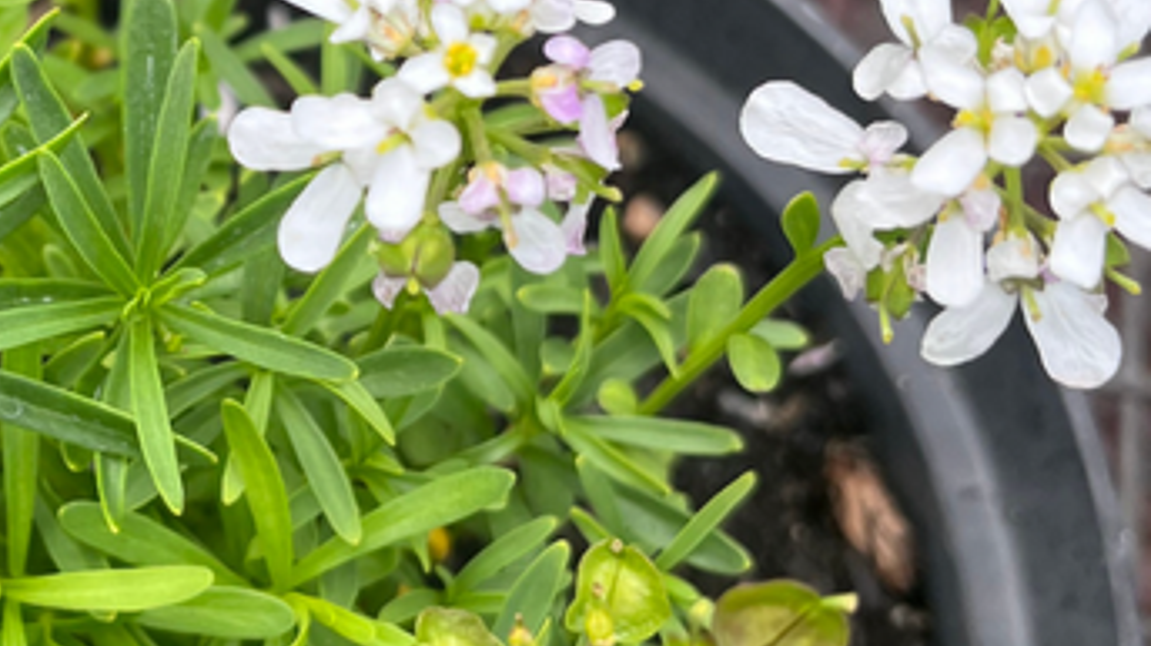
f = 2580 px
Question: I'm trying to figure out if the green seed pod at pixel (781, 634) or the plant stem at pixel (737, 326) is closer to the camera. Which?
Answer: green seed pod

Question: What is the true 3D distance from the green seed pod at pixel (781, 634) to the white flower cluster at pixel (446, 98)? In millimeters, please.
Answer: 34

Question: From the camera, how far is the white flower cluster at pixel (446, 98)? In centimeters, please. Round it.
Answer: 14

